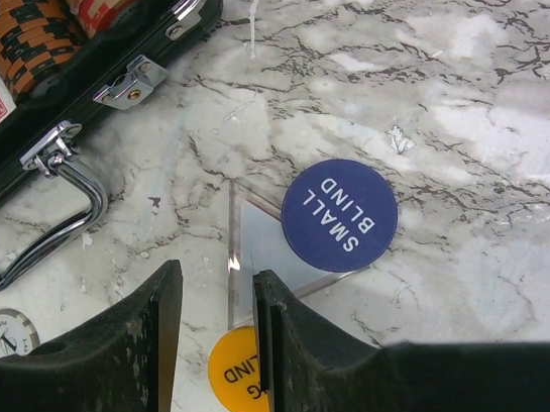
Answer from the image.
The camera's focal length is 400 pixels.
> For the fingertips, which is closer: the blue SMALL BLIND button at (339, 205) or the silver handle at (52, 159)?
closer: the blue SMALL BLIND button
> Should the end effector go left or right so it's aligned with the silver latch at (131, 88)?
Left, I think.
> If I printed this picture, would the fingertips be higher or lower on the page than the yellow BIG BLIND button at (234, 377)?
The fingertips are higher in the picture.
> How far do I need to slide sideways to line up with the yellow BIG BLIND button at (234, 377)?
Maybe 0.6 centimetres right.
